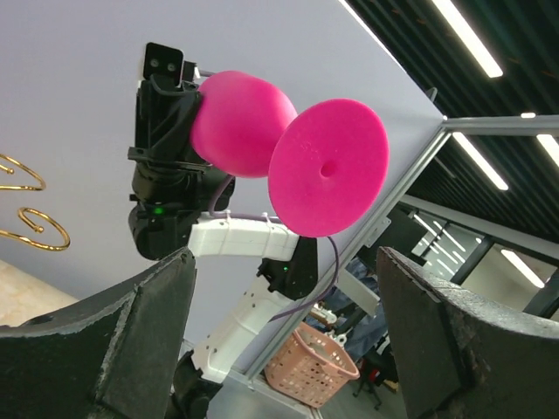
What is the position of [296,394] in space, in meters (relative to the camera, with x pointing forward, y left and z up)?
(1.007, -0.037, -0.547)

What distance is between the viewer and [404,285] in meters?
0.11

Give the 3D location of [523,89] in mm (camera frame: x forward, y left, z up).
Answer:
(2257, -1605, 808)

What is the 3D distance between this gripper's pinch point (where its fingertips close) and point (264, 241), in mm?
373

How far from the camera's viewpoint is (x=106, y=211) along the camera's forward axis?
0.79 m

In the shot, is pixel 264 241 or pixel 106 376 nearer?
pixel 106 376

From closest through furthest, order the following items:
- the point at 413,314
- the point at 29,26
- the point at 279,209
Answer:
the point at 413,314
the point at 279,209
the point at 29,26

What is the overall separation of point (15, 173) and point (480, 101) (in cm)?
299.0

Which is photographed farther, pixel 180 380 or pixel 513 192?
pixel 513 192

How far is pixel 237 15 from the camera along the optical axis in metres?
0.76

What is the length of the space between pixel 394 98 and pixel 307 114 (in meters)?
0.83

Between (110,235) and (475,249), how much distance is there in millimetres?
4487

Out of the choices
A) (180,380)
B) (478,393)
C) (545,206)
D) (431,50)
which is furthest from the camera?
(545,206)

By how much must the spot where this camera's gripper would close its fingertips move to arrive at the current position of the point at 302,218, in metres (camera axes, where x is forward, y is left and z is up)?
(0.028, -0.009, 0.015)

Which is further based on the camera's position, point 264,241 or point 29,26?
point 29,26

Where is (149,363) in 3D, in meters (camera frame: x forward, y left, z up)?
(0.098, 0.039, -0.045)

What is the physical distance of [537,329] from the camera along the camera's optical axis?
0.201 feet

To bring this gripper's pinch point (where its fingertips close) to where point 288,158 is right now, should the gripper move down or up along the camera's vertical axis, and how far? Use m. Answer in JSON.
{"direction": "up", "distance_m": 0.043}

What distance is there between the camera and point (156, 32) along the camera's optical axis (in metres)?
0.73

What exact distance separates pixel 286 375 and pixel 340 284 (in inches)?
15.01

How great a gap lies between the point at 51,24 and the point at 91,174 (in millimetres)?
309

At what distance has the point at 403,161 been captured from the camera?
3.123 feet

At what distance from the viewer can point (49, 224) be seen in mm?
773

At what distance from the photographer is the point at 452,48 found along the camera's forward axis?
240.1 cm

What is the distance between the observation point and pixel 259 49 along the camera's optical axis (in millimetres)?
791

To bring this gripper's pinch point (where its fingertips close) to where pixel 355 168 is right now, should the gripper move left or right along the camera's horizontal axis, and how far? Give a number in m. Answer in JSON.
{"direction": "right", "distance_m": 0.037}

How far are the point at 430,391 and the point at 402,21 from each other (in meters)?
2.98
